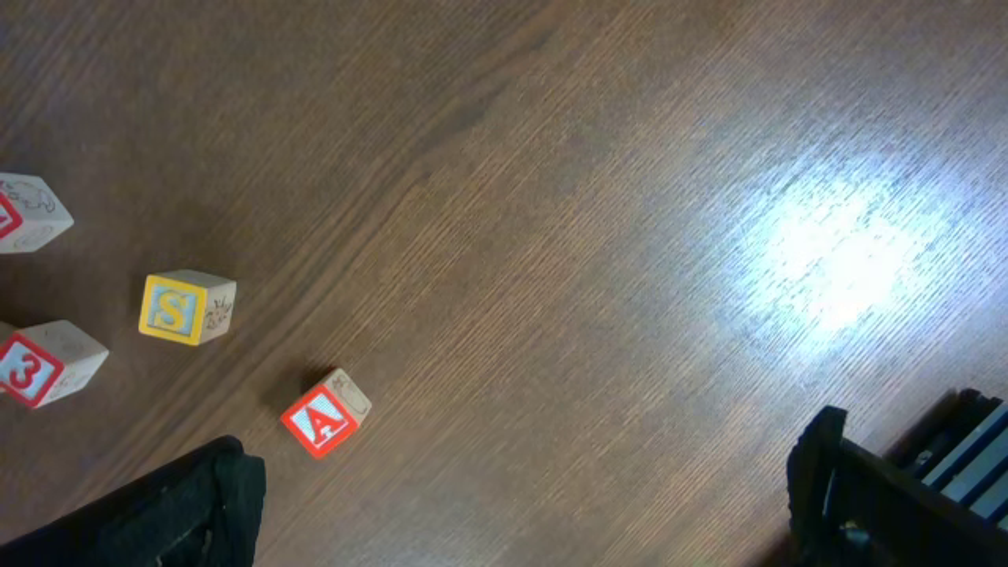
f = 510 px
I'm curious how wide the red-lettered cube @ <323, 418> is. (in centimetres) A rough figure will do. About 4 centimetres.
